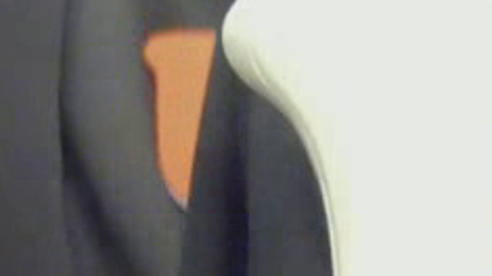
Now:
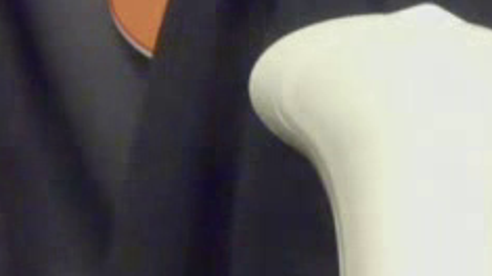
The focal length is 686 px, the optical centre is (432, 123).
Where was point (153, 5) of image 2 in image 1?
[185, 166]
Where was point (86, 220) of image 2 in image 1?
out of view
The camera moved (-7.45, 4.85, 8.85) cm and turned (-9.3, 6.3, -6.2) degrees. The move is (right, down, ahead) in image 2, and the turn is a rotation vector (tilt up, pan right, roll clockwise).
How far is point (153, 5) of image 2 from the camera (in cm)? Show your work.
Match in image 1: (185, 166)
Lens distortion: too large to triangulate
Depth ≈ 77.7 cm
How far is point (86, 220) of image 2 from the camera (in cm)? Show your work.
Match in image 1: out of view, so can't triangulate
Depth ≈ 86.8 cm
